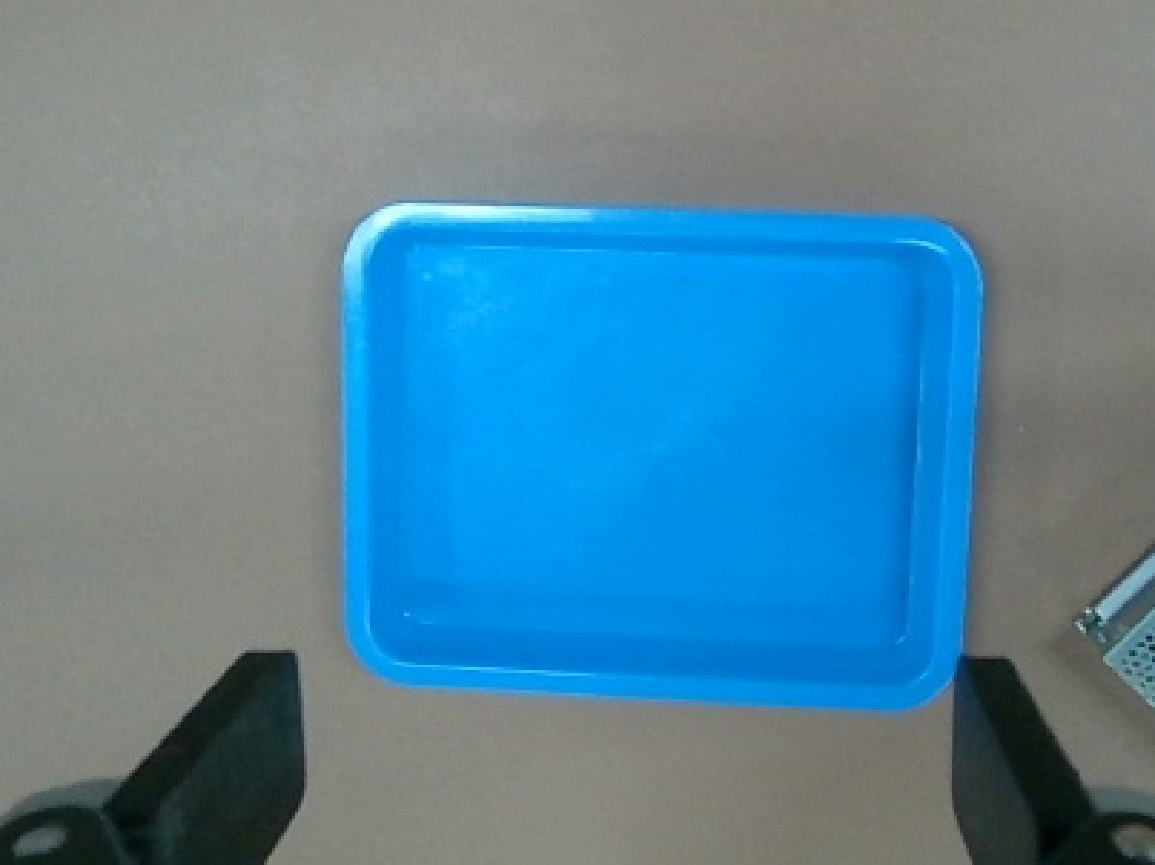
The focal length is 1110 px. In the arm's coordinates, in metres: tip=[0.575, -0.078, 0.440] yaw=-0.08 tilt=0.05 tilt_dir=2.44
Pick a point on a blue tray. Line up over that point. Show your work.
Blue tray: at (660, 445)
Going straight down, the gripper lands at: (712, 363)
Gap right in the image ≈ -0.030 m
Gap up in the image ≈ -0.045 m
Image right, in the arm's axes = (cos(yaw), sin(yaw)) = (cos(-0.08), sin(-0.08)) = (0.997, -0.080)
Image up, in the arm's axes = (-sin(yaw), cos(yaw)) = (0.080, 0.997)
Move = gap right × image right + gap up × image up = -0.030 × (0.997, -0.080) + (-0.045) × (0.080, 0.997) = (-0.034, -0.042) m
New position = tip + move = (0.575, -0.078) + (-0.034, -0.042) = (0.541, -0.120) m
Distance to move = √((-0.034)² + (-0.042)²) = 0.054 m
Already lined up (within 0.02 m)? 0.054 ≥ 0.02, so no
